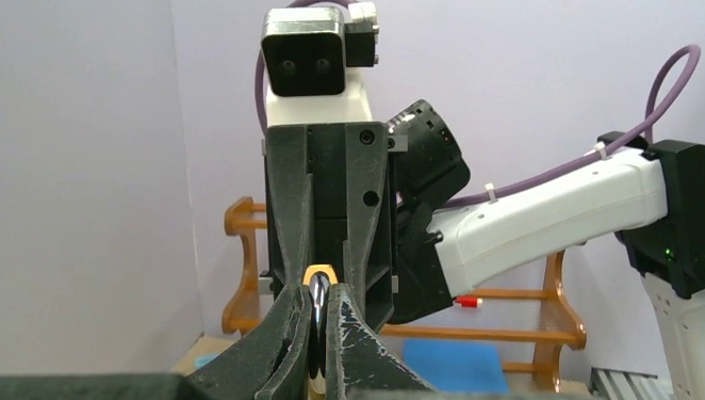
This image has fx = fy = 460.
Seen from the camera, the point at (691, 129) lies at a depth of 0.702 m.
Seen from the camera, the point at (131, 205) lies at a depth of 0.708 m.
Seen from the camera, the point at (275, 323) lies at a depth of 0.105 m.
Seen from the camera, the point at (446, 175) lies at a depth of 0.333 m.
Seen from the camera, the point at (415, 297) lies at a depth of 0.335 m.
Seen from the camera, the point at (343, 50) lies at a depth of 0.236 m.
